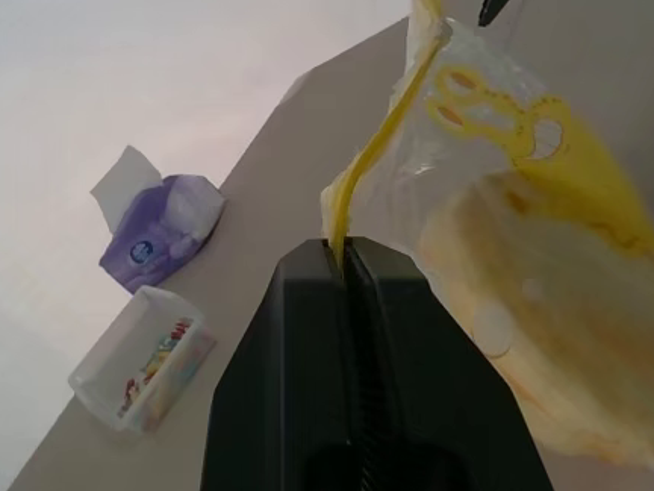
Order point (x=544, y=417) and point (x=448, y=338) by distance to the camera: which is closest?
point (x=448, y=338)
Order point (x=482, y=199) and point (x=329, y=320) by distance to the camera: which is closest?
point (x=329, y=320)
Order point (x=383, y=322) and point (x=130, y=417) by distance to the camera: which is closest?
point (x=383, y=322)
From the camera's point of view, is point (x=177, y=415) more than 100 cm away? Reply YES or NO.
NO
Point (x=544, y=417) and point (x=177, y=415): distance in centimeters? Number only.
32
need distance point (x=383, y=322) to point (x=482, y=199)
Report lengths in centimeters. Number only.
10
